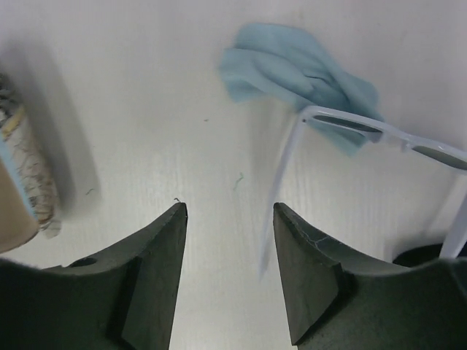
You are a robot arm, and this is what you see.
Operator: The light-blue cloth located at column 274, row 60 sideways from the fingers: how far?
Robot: 0.034 m right
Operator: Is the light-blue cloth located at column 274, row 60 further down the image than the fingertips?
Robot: no
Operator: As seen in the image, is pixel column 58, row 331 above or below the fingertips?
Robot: below
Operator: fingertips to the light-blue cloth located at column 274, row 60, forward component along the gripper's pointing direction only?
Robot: 0.124 m
